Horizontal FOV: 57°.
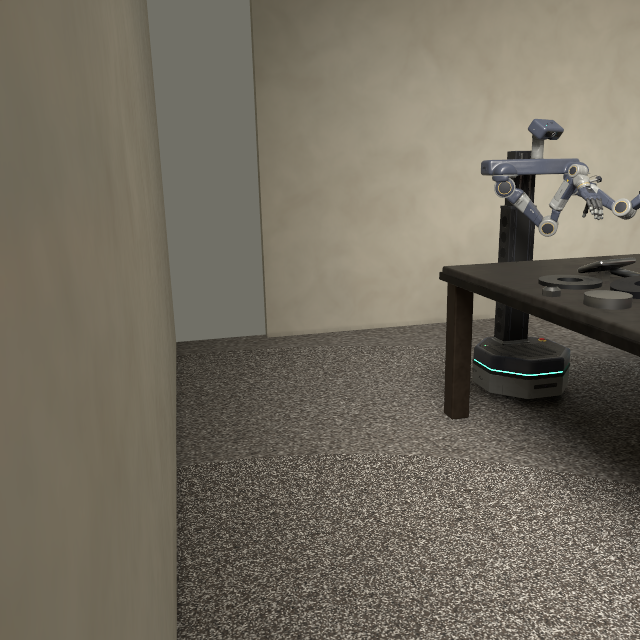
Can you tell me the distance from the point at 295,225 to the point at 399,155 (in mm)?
972

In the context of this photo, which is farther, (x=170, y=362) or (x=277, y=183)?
(x=277, y=183)

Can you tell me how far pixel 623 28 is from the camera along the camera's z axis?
4.726 metres

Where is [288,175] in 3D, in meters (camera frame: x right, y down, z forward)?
(-0.234, -1.075, 4.379)

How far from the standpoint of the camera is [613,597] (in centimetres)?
174.4

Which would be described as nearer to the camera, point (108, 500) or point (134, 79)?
point (108, 500)

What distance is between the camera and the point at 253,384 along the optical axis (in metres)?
3.598

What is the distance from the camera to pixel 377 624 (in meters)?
1.662

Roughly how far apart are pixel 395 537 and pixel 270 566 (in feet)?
1.472

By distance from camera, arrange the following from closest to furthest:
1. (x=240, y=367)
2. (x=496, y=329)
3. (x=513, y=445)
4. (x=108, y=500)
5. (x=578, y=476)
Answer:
(x=108, y=500)
(x=578, y=476)
(x=513, y=445)
(x=496, y=329)
(x=240, y=367)

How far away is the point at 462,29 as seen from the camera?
443.0 centimetres

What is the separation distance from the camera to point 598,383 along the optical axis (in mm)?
3471

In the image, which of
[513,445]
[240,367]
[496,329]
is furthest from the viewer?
[240,367]

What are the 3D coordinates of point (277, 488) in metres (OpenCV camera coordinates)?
(-0.173, 0.686, 2.397)

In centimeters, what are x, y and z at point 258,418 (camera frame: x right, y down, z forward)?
(-32.3, 51.7, 309.2)

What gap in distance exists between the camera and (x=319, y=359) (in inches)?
159.48

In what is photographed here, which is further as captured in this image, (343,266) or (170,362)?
(343,266)

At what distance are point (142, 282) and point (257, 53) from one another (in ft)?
10.657

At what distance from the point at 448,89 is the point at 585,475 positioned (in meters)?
3.180

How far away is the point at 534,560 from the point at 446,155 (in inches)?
134.89

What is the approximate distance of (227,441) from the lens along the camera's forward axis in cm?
283.3

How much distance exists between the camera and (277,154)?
4325 millimetres

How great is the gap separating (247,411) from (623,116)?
4.035 metres
